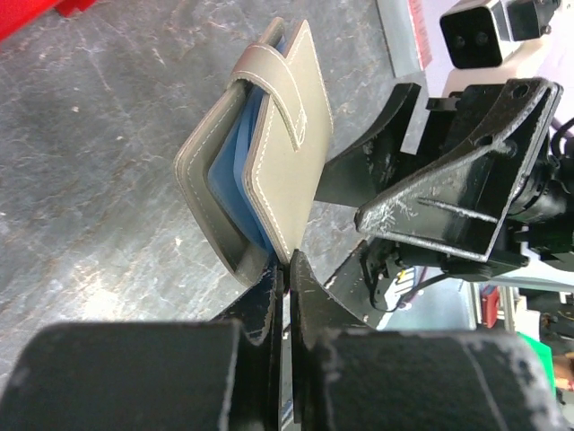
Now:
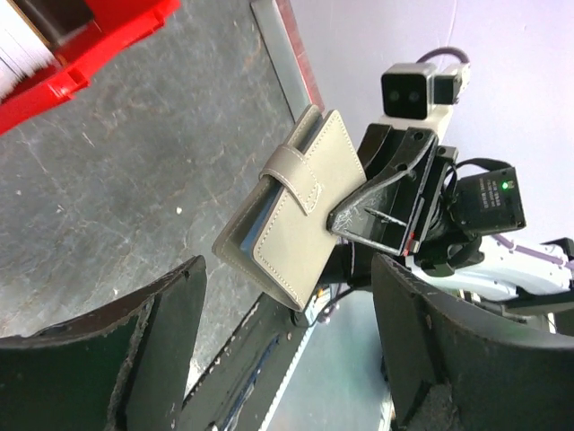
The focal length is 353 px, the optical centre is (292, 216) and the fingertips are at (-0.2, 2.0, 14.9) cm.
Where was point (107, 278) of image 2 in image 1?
[169, 225]
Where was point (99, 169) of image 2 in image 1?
[169, 95]
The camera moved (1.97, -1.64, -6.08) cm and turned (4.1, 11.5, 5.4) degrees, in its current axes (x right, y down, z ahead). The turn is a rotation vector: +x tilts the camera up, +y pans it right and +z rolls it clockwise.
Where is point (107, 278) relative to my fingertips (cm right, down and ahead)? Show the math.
Same point in image 1: (169, 225)
Lens distortion: small, but the point shifts too little to triangulate reliably
Depth by eye ≈ 26.8 cm
Right of the camera ≈ -14.2 cm
Down from the camera ≈ 4.8 cm
From the fingertips = (right, down, depth) - fingertips = (-14.2, 4.8, 26.8) - (-0.2, 2.0, 14.9) = (-14.0, 2.8, 11.9) cm
If I closed now, would that point be between the fingertips? no
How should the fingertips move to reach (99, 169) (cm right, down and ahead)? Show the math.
Same point in image 1: (169, 95)
Lens distortion: small
Corrected for the turn = (169, 95) rotated by (-4.1, -11.5, -5.4) degrees = (75, 129)
Parallax in y = 129 - 169 = -40 px
Pixels from centre = 129 - 216 = -87 px
Depth = (focal length * move down - pixels from centre * move ahead) / parallax = (353 * (-1.64) - (-87) * (-6.08)) / (-40) = (-578.92 - 528.96) / (-40) = -1107.88 / (-40) = 27.7 cm
Right of the camera ≈ -15.3 cm
Down from the camera ≈ -3.8 cm
From the fingertips = (right, down, depth) - fingertips = (-15.3, -3.8, 27.7) - (-0.2, 2.0, 14.9) = (-15.1, -5.8, 12.8) cm
If I closed now, would that point be between the fingertips? no
